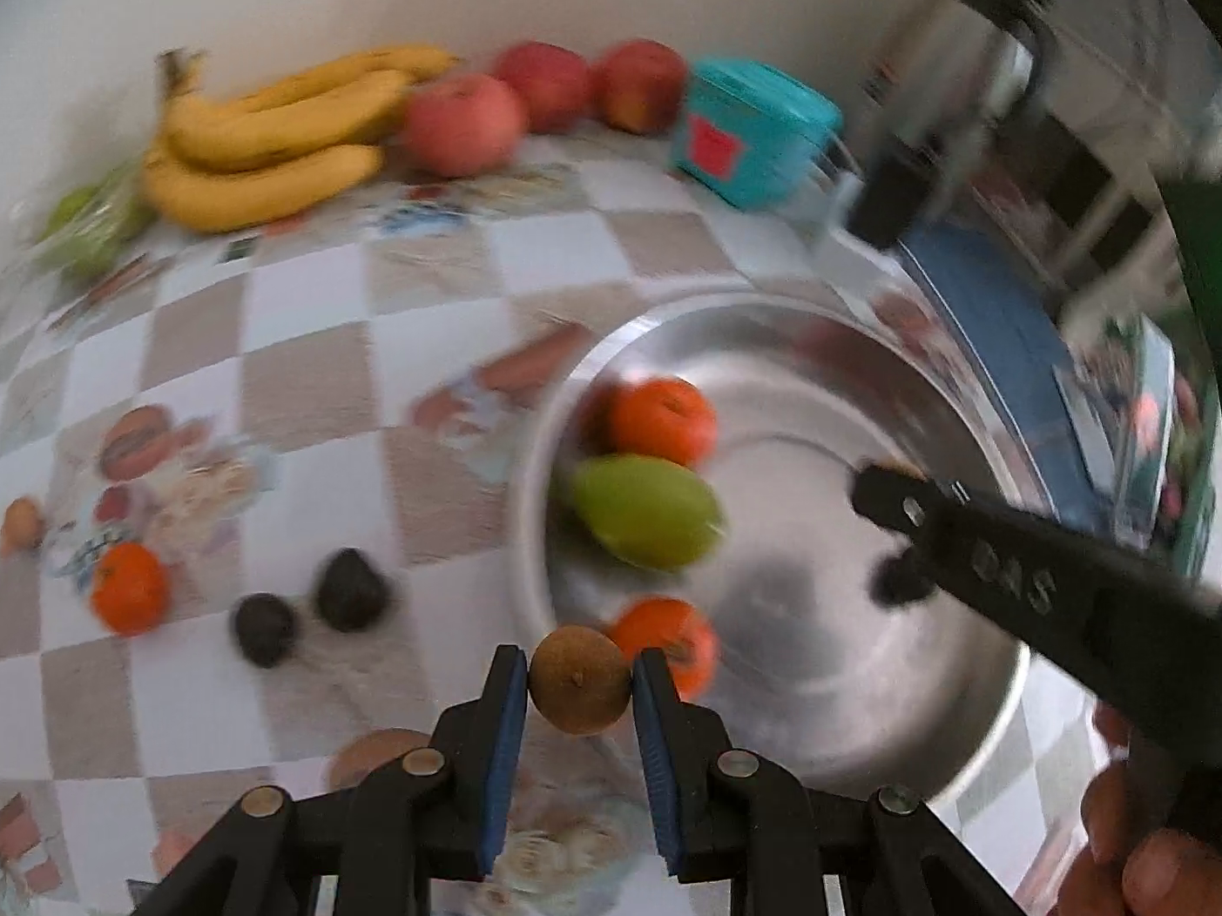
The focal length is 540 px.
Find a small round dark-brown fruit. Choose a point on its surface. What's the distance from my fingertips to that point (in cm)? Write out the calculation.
Where the fingertips would meet: pixel (571, 659), depth ~ 13.1 cm
Small round dark-brown fruit: pixel (580, 676), depth ~ 12.0 cm
Forward = object depth - fingertip depth = 12.0 - 13.1 = -1.1 cm
Right of the fingertips ~ 0.2 cm
Down from the fingertips ~ 0.1 cm
Straight-line distance = sqrt(forward**2 + right**2 + down**2) = sqrt((-1.1)**2 + 0.2**2 + 0.1**2) = 1.1 cm
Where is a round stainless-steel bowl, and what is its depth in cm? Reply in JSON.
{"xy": [851, 691], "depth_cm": 19.2}
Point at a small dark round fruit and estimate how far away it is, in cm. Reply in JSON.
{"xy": [260, 624], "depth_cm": 16.1}
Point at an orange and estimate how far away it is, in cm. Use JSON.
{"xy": [130, 597], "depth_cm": 15.0}
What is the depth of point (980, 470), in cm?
20.8
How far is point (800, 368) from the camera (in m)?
0.24
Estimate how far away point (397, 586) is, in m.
0.19
